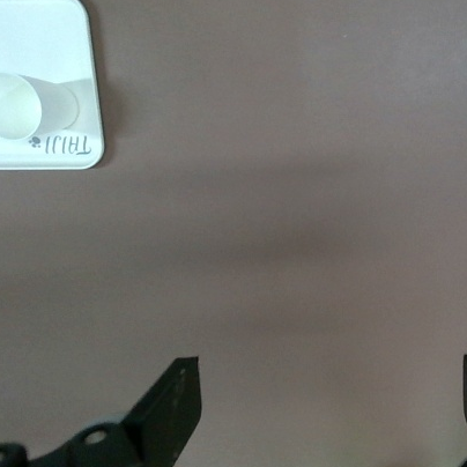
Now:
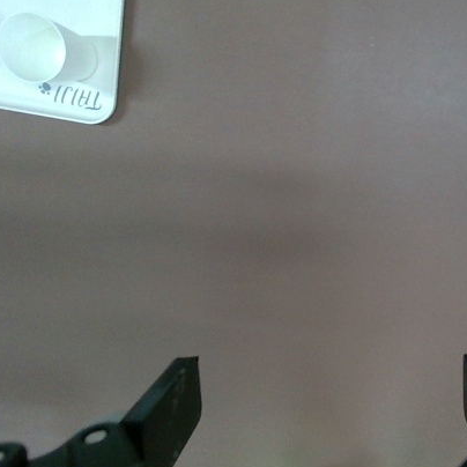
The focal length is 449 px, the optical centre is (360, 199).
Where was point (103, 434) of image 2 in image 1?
on the gripper
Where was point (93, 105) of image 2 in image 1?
[83, 150]
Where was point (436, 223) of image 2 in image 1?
[445, 207]
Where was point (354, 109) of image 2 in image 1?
[339, 105]
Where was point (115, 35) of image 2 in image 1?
[89, 76]
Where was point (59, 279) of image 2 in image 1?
[86, 323]
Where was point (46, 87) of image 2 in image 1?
[36, 140]
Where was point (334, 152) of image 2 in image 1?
[327, 152]
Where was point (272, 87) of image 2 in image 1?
[252, 98]
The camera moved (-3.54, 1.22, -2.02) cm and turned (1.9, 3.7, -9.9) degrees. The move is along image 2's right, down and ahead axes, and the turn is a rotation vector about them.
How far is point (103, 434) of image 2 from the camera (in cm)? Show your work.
Match in image 1: it moves with the camera, so can't triangulate
Depth: about 10.5 cm
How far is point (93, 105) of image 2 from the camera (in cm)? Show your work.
Match in image 1: (83, 150)
Lens distortion: small
Corrected for the turn = (83, 150) rotated by (-1.9, -3.7, 9.9) degrees = (55, 112)
Shift in x = 55 - 93 = -38 px
Pixels from centre = 55 - 360 = -305 px
Depth = (focal length * move right - pixels from centre * move ahead) / shift = (449 * (-3.54) - (-305) * (-2.02)) / (-38) = (-1589.46 - 616.1) / (-38) = -2205.56 / (-38) = 58.0 cm
